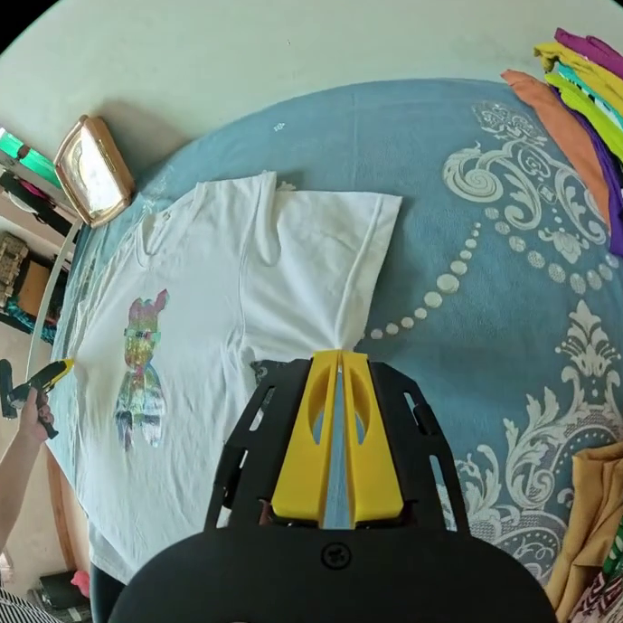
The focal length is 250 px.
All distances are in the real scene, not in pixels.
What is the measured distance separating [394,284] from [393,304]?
0.02 metres

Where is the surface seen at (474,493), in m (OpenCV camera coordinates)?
(0.128, 0.138, 0.136)

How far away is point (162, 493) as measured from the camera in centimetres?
25.9

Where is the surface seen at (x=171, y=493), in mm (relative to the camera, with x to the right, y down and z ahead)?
(-197, 229, 252)

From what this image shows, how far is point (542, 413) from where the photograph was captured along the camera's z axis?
0.446 ft

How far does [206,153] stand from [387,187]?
1.599ft

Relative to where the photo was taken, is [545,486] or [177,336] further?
[177,336]

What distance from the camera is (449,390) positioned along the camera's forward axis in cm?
17.9

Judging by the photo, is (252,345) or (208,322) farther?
(208,322)

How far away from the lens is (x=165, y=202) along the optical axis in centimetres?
53.2

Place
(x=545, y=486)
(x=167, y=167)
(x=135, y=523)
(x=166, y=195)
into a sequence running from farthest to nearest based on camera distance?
(x=167, y=167) > (x=166, y=195) > (x=135, y=523) > (x=545, y=486)

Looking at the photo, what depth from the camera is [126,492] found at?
0.29m

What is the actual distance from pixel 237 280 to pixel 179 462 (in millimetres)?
244

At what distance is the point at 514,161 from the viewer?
231 millimetres

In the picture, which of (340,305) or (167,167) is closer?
(340,305)

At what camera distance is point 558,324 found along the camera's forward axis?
156 millimetres

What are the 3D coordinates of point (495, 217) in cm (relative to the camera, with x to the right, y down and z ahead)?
(18.8, -10.8, 21.6)

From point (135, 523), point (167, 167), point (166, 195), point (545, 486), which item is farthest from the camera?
point (167, 167)

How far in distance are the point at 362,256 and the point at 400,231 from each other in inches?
1.95

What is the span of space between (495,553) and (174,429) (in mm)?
353

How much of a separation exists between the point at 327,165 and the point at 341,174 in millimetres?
35

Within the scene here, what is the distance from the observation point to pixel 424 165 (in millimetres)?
277

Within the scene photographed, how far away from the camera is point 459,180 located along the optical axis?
25.0cm
